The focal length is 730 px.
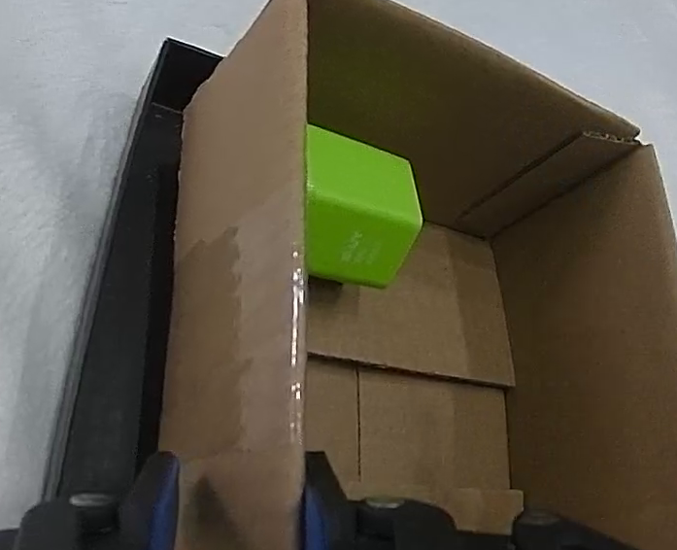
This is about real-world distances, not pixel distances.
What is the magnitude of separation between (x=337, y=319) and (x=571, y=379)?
9.0 cm

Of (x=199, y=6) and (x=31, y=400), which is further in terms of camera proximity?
(x=199, y=6)

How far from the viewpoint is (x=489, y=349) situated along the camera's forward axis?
0.926 feet

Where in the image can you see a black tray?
(107,329)

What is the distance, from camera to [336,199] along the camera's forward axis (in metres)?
0.214

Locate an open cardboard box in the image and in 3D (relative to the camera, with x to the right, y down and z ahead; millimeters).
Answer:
(591, 329), at (93, 19, 256)

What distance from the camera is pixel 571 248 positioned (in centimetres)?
27.1

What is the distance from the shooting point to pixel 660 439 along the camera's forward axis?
8.65 inches

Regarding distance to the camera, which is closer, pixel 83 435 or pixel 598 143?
pixel 83 435

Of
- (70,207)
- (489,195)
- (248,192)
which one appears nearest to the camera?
(248,192)

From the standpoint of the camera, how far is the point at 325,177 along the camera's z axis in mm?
215

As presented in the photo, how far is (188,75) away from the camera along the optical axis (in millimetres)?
267

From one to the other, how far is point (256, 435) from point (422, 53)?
0.130 metres

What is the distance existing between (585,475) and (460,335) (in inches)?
2.84

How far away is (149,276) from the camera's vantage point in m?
0.235

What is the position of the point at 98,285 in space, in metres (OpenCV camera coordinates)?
(-0.075, 0.003, 0.220)

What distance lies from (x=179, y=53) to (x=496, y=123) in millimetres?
119

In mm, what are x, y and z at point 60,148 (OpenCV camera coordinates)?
(-100, -47, 249)

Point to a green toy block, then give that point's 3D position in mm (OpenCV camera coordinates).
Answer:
(359, 223), at (7, -16, 222)

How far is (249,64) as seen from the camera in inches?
7.56
